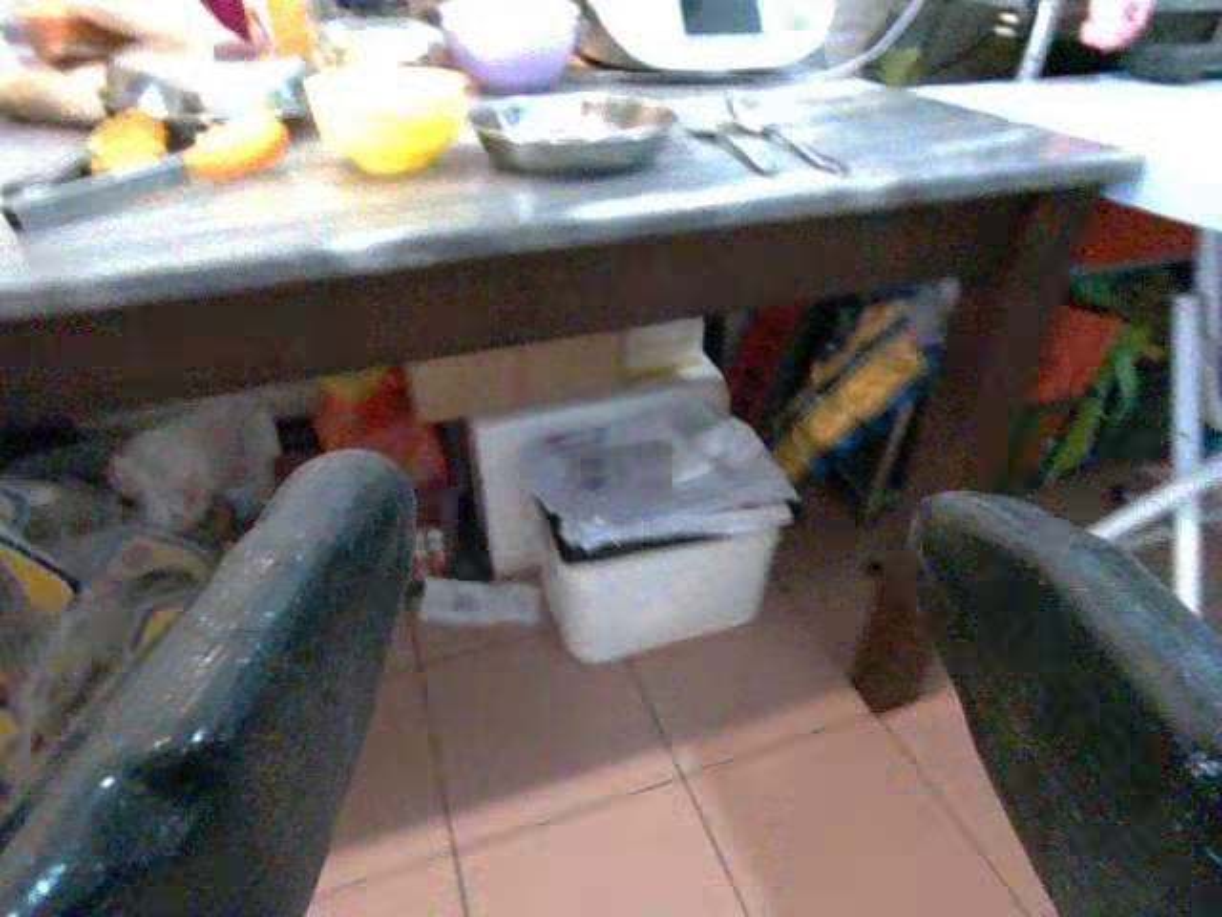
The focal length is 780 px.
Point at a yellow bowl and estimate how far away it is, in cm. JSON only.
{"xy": [388, 119], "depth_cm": 50.1}
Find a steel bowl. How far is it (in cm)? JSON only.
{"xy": [545, 144], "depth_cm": 50.7}
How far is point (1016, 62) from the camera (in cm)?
93.8
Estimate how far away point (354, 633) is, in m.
0.078
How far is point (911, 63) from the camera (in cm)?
108.7
